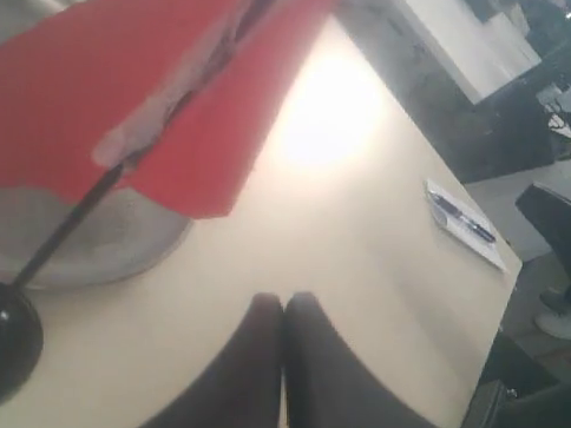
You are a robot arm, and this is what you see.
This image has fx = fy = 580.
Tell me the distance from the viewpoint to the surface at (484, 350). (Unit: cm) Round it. 64 cm
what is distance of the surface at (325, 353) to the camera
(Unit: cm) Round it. 9 cm
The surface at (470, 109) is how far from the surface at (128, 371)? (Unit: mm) 1221 mm
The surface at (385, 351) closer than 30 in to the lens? Yes
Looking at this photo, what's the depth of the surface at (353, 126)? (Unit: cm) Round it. 76 cm
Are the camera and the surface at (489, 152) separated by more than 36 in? Yes
